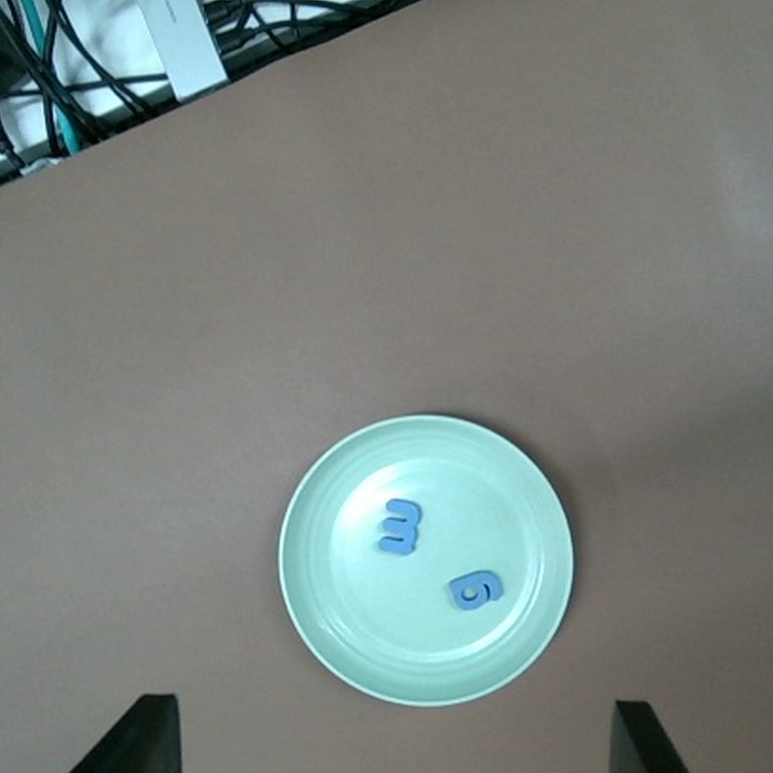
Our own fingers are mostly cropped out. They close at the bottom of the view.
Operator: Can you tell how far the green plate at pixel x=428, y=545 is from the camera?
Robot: 51.5 cm.
